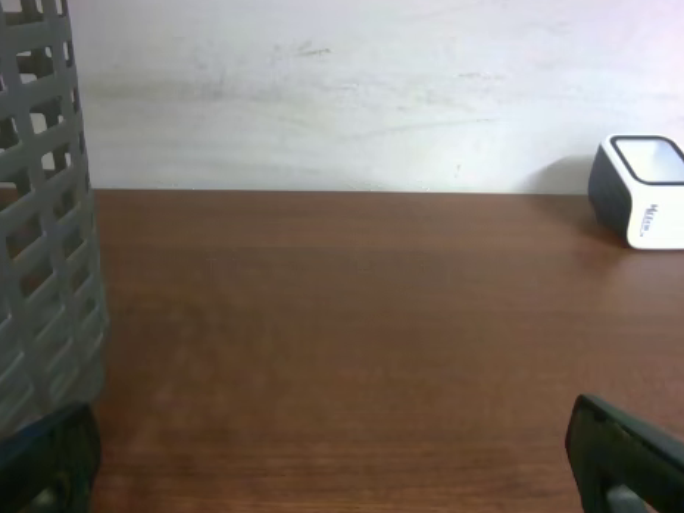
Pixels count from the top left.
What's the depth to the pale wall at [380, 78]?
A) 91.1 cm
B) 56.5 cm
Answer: B
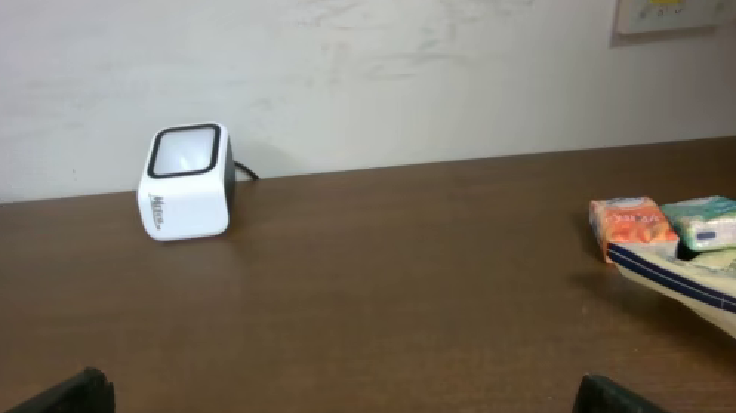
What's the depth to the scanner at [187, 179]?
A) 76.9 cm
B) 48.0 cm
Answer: B
